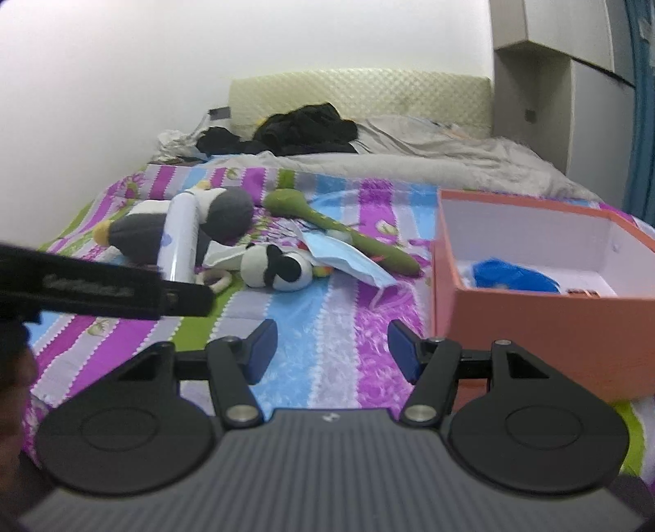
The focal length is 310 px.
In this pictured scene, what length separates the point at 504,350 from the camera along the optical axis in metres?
0.085

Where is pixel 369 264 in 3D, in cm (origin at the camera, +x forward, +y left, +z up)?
(42.9, -5.4, -1.4)

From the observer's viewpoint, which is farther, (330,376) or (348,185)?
(348,185)

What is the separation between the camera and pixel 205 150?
1793 mm

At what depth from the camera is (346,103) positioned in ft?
6.128

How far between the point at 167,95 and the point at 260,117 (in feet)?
2.451

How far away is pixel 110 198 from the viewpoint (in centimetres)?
82.4

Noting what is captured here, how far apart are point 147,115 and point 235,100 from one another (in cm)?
65.1

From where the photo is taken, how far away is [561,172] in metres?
1.538

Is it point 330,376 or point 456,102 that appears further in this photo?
point 456,102

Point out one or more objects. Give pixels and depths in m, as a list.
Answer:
- green plush stick (340,229): 0.551 m
- orange box (545,327): 0.168 m
- small panda plush (276,268): 0.400 m
- grey penguin plush (231,214): 0.543 m
- blue face mask (348,258): 0.430 m

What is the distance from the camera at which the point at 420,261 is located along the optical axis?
484 millimetres

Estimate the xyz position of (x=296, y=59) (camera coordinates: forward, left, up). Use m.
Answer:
(1.822, 0.248, 1.383)

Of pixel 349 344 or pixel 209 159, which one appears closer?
pixel 349 344

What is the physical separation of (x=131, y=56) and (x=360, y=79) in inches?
60.18

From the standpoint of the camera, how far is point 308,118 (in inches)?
44.22

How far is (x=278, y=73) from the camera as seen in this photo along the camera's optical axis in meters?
1.861

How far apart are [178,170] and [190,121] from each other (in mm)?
1579
